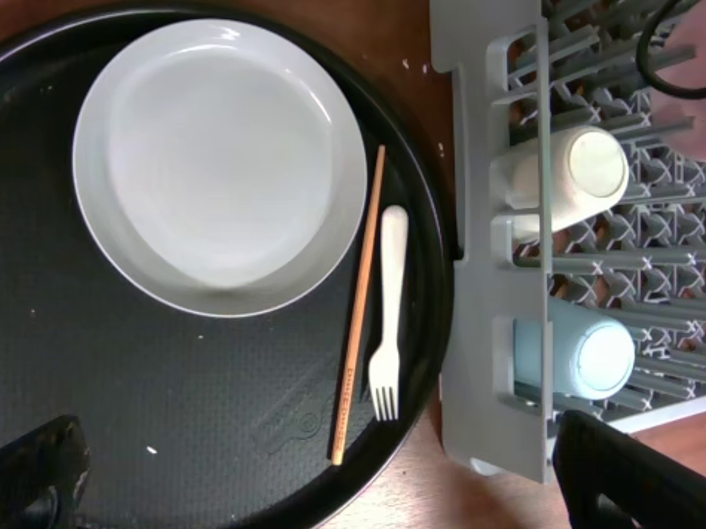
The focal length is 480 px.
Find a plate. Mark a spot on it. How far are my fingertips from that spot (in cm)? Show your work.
Where the fingertips would meet: at (320, 439), depth: about 9.5 cm
Plate: at (220, 162), depth: about 32.0 cm
Ahead = object depth - fingertip depth = 32.0 - 9.5 = 22.5 cm
Right of the fingertips: about -6.8 cm
Down from the fingertips: about -10.4 cm
Distance = sqrt(ahead^2 + right^2 + down^2) = sqrt(22.5^2 + (-6.8)^2 + (-10.4)^2) = 25.7 cm
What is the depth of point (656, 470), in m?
0.07
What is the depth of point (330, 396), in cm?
35.8
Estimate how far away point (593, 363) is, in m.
0.32
